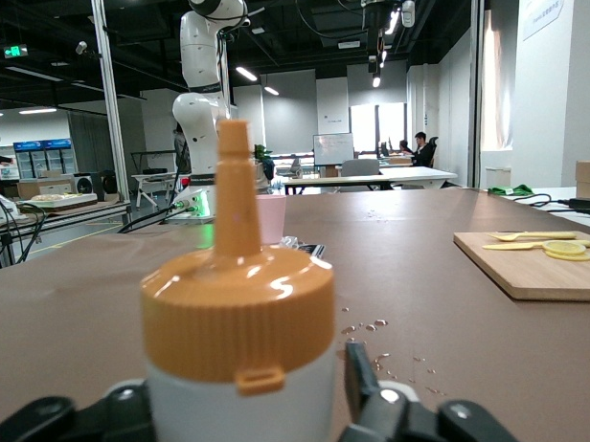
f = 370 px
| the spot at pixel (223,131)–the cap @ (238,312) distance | 4.0 cm |
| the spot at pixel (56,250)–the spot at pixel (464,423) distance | 96.9 cm |
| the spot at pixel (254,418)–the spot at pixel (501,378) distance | 30.4 cm |
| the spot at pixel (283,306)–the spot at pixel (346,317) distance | 37.6 cm |
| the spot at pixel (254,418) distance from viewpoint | 7.6 cm |
